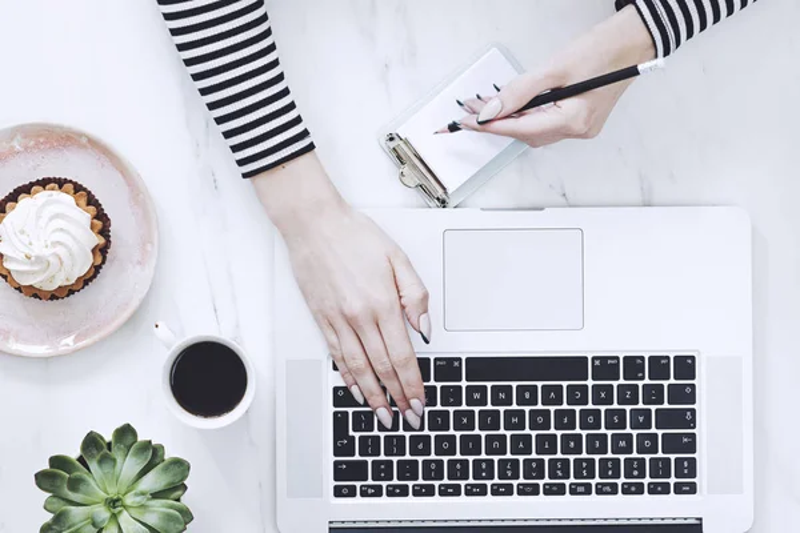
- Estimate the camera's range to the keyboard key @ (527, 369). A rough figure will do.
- 0.97 m
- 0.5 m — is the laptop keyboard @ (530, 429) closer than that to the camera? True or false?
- false
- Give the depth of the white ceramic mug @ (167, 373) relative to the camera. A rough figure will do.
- 0.96 m
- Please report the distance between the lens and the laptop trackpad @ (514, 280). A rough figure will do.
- 0.98 m
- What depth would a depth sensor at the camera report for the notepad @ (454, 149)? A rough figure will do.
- 0.98 m
